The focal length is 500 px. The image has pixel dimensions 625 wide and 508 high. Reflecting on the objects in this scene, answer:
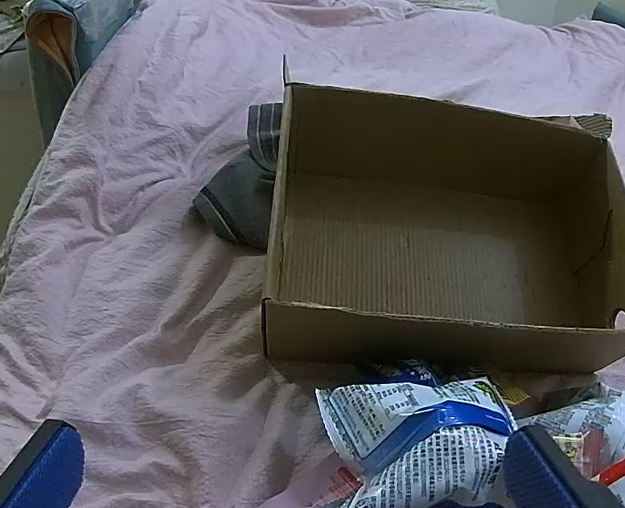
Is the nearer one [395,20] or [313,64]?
[313,64]

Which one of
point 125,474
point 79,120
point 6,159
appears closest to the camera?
point 125,474

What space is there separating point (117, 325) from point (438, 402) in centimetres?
24.1

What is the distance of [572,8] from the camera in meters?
1.577

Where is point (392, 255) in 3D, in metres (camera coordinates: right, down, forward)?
(0.066, 0.001, 0.405)

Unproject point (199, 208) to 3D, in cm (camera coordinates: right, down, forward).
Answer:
(-10.3, -4.3, 44.5)

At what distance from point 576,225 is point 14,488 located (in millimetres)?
461

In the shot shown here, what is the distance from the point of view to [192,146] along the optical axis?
1.823 ft

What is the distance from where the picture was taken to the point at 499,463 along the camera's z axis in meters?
0.195

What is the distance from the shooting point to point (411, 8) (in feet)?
3.830

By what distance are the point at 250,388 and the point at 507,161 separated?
0.944ft

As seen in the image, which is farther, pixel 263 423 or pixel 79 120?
pixel 79 120

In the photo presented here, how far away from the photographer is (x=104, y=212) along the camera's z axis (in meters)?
0.451

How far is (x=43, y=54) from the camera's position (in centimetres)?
48.2

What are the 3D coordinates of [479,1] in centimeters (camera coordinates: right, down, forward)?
(57.4, -87.0, 147.8)

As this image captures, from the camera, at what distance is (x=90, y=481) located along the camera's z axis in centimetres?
24.5

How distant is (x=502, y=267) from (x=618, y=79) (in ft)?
2.894

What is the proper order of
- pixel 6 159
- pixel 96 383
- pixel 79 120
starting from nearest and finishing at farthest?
pixel 96 383
pixel 79 120
pixel 6 159

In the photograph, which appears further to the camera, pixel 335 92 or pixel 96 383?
pixel 335 92

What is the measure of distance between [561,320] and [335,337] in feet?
0.718

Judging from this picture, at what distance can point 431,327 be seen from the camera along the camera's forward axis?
27.6 centimetres

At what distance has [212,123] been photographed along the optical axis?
589 millimetres

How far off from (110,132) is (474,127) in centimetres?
35.7
